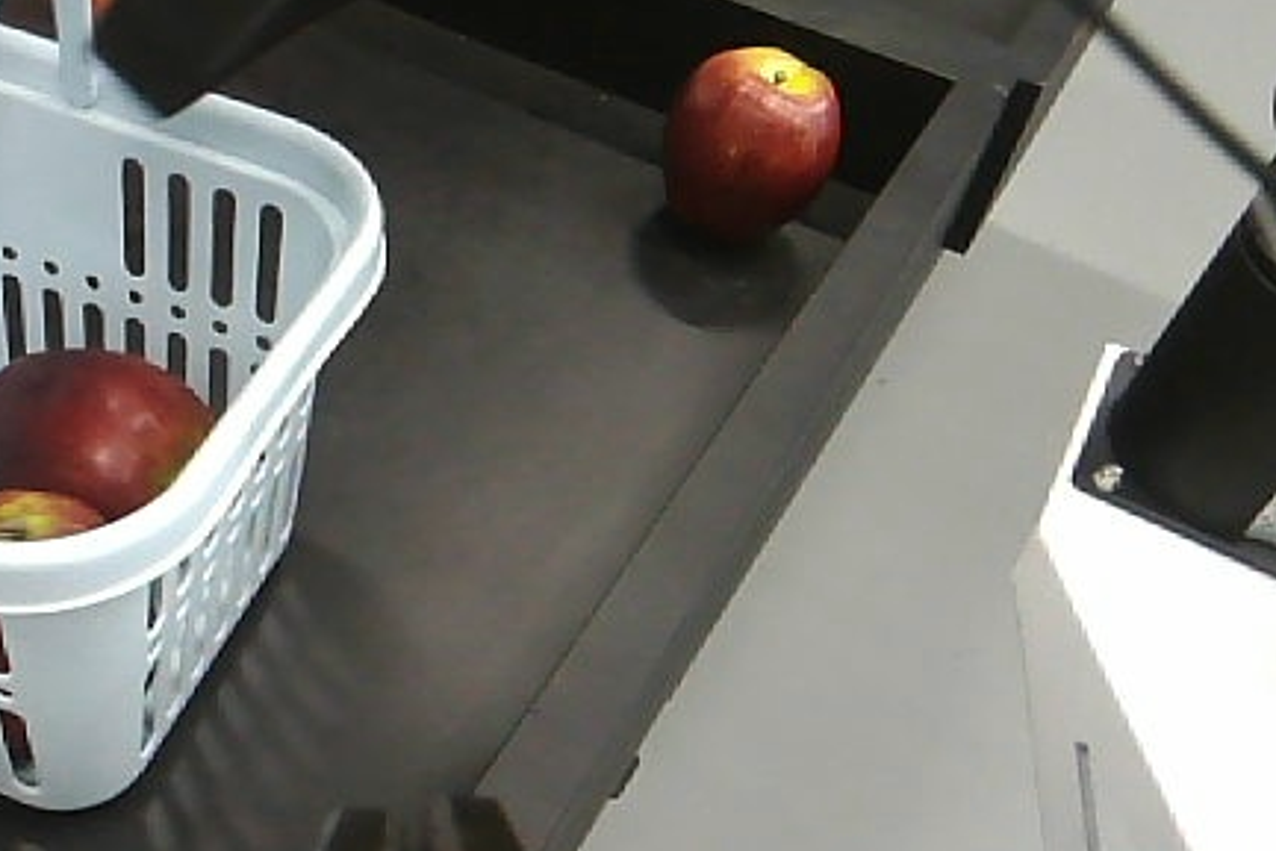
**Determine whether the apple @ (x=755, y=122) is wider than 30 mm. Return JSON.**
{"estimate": true}

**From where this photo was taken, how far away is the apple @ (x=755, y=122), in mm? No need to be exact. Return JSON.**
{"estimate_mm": 626}

